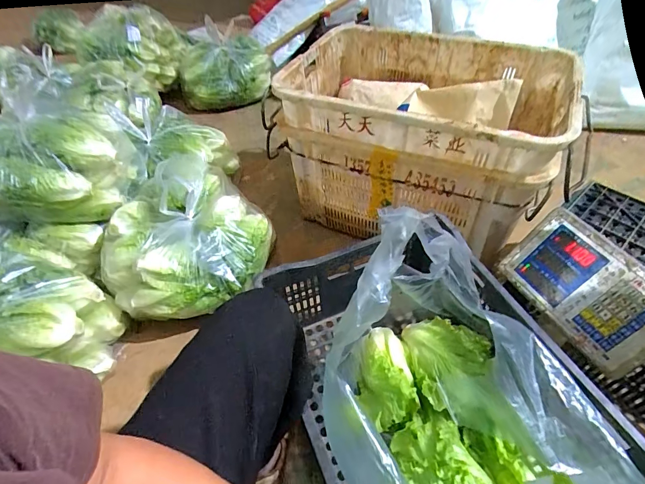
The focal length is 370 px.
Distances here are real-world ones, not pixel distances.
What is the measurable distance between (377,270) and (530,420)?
29.3 centimetres

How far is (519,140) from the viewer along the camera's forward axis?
0.702m

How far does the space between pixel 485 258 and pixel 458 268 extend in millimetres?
485

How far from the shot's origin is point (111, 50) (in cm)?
139.9

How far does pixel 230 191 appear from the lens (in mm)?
1014

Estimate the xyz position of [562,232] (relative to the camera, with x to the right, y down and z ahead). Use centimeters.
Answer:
(40.0, -1.6, 61.9)

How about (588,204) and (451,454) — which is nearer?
(451,454)

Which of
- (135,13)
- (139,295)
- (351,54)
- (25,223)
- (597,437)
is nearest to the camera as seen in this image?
(597,437)

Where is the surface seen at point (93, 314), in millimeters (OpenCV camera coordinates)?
(-531, 168, 863)

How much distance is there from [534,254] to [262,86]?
1.321m

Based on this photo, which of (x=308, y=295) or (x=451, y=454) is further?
(x=308, y=295)

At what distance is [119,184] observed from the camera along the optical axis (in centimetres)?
99.5

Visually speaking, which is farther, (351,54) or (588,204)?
(351,54)

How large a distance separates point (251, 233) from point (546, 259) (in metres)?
0.649

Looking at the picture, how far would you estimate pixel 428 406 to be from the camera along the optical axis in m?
0.649

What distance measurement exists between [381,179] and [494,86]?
36.0cm

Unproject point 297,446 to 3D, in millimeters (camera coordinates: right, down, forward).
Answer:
(-52, 421, 766)

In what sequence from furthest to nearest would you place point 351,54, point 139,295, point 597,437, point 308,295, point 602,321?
point 351,54 > point 139,295 > point 308,295 > point 602,321 > point 597,437

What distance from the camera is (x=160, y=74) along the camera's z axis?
163.8 centimetres

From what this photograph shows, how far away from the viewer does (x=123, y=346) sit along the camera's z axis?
923mm

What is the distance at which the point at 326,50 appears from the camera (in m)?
1.094

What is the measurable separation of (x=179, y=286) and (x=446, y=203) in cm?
66.4

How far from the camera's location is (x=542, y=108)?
41.46 inches
